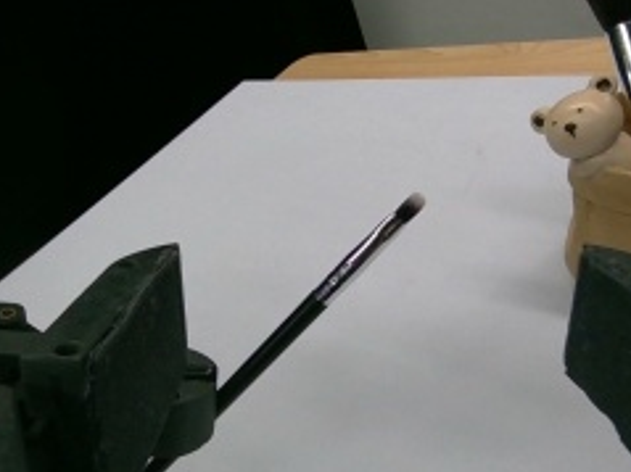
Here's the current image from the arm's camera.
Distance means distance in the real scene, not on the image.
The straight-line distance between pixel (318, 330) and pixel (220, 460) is 3.3 in.
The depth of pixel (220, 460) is 10.9 in.
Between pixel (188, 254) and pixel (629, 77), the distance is 12.3 in.
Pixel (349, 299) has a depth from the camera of 12.9 in.
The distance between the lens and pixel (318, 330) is 12.6 in.
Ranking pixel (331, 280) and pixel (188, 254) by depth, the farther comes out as pixel (188, 254).
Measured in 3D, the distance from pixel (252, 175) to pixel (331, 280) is 13.8 in.
